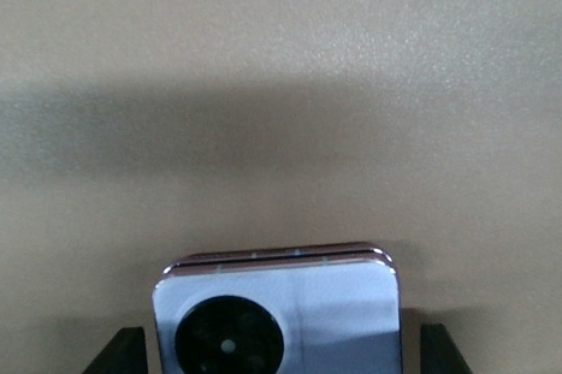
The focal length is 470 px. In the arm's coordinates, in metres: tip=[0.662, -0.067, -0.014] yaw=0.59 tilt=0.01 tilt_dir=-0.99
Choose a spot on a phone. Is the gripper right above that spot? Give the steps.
Phone: pixel (325, 337)
Spot straight below the gripper: (284, 333)
Gap right in the picture ≈ 0.014 m
Gap up in the picture ≈ 0.011 m
Picture right, in the arm's axes = (cos(yaw), sin(yaw)) = (cos(0.59), sin(0.59)) = (0.831, 0.556)
Picture up, in the arm's axes = (-sin(yaw), cos(yaw)) = (-0.556, 0.831)
Move = gap right · picture right + gap up · picture up = 0.014 · (0.831, 0.556) + 0.011 · (-0.556, 0.831) = (0.006, 0.017) m
Goal = tip + move = (0.662, -0.067) + (0.006, 0.017) = (0.668, -0.050) m
Distance to move = √(0.006² + 0.017²) = 0.018 m
Lined up (within 0.02 m)? 0.018 < 0.02, so yes
